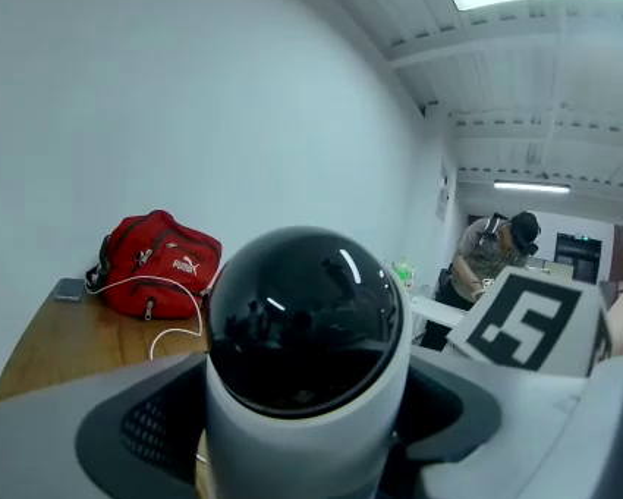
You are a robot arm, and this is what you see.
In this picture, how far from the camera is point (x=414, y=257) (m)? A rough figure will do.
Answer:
Roughly 2.23 meters from the viewpoint.
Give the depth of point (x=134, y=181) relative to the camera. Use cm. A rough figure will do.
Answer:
Approximately 60 centimeters.
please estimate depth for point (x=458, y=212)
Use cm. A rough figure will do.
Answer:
434 centimeters.
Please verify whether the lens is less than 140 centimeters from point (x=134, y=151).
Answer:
yep
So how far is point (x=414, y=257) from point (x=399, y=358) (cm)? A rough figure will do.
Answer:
Just about 238 centimeters.
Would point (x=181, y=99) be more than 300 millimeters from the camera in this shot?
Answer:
yep
